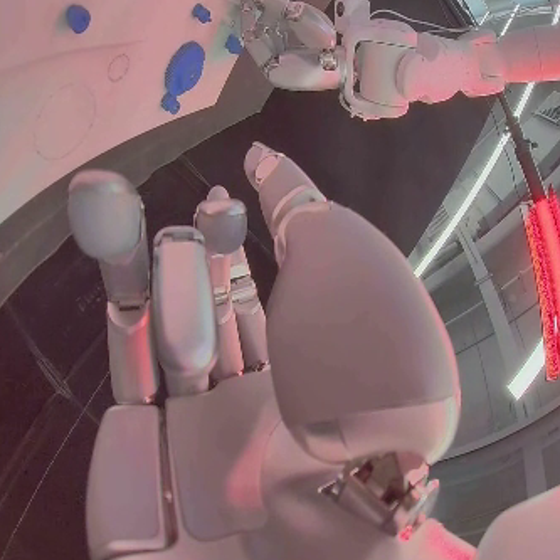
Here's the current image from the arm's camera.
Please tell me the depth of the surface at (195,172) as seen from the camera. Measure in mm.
About 816 millimetres from the camera.

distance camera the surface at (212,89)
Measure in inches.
About 13.0 inches.

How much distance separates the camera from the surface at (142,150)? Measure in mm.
Around 271 millimetres.

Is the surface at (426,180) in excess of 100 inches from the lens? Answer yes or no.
No

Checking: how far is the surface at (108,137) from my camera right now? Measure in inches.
About 7.2 inches from the camera.

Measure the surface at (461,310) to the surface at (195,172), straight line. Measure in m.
~2.838 metres

